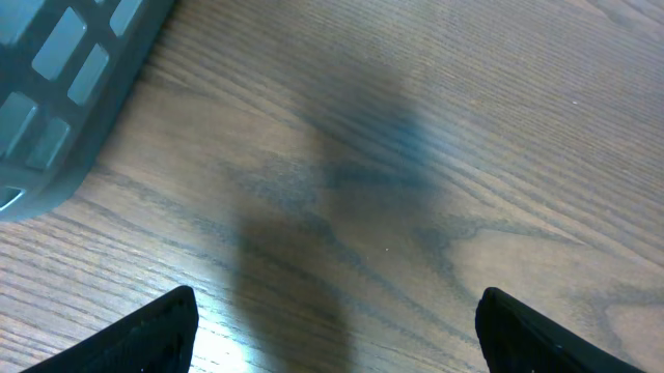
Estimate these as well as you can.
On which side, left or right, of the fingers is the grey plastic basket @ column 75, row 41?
left
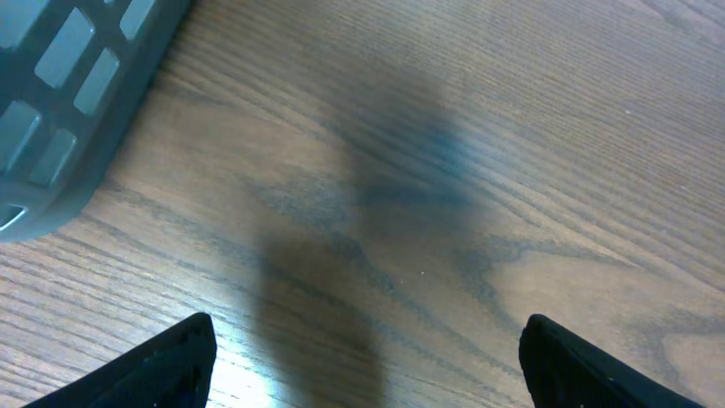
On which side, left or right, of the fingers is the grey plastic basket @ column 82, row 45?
left
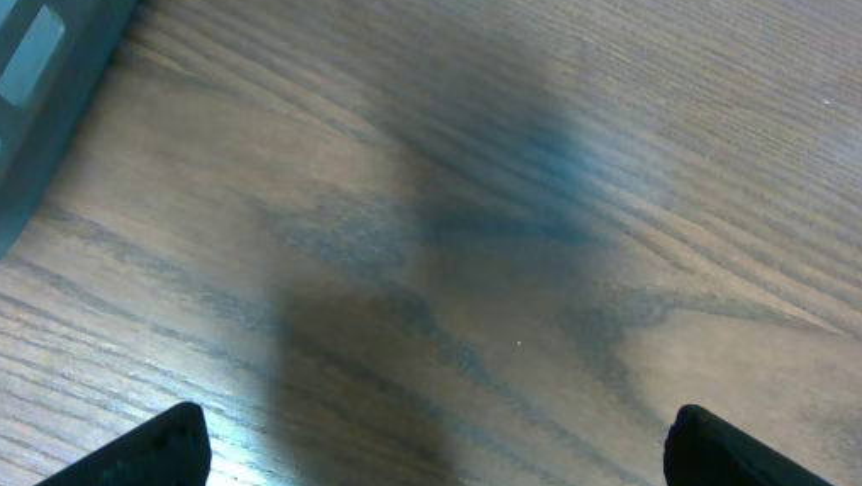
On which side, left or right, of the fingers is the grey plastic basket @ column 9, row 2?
left
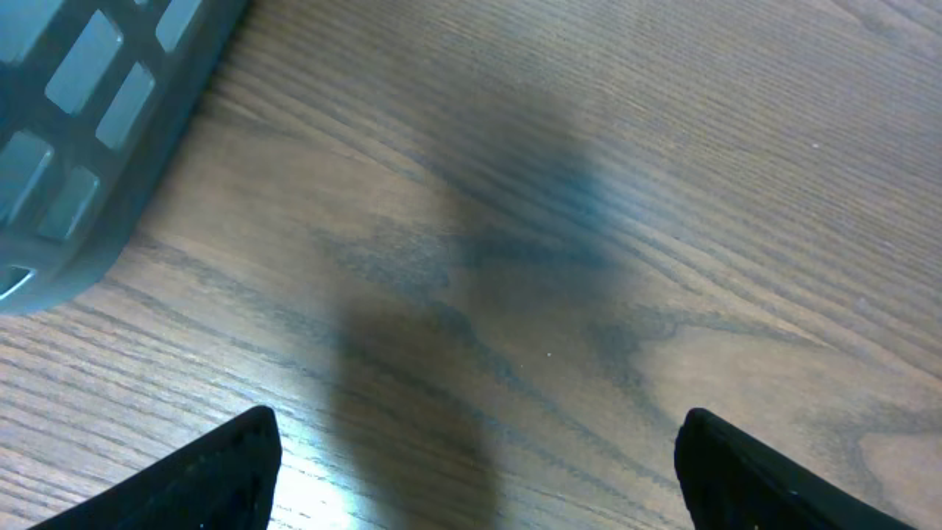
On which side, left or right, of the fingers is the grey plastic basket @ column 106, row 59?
left
